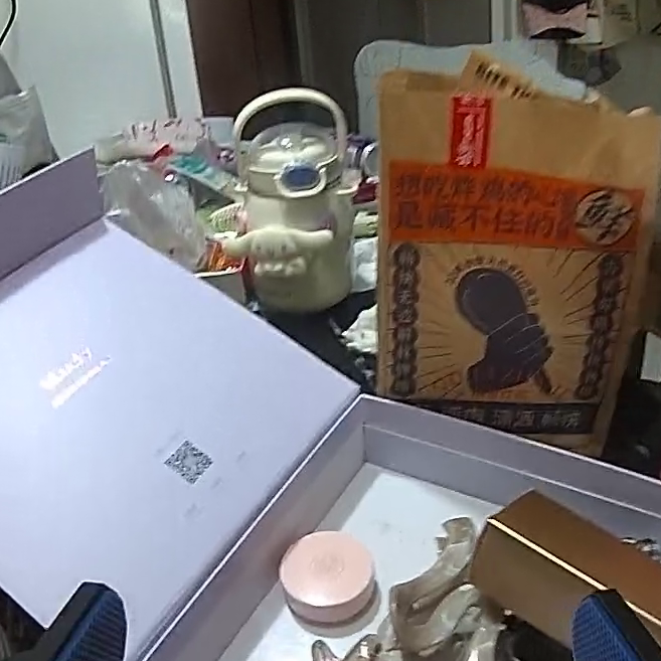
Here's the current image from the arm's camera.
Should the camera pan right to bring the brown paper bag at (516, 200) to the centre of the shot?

Yes.

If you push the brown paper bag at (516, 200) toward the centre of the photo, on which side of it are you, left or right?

Right.

